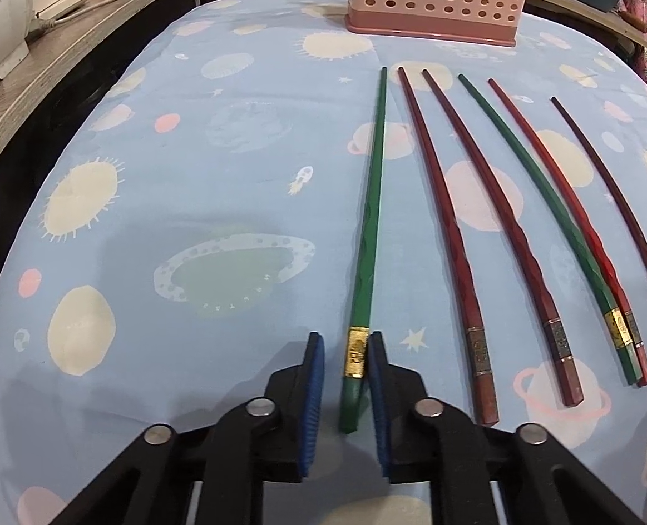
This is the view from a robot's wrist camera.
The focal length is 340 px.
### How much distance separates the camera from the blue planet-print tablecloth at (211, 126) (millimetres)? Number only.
200

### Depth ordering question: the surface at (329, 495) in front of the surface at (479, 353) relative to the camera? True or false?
true

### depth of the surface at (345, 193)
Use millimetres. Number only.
167

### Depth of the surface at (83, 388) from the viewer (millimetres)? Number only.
120

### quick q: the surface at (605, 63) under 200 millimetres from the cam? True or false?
false

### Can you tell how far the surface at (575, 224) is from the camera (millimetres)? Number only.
154

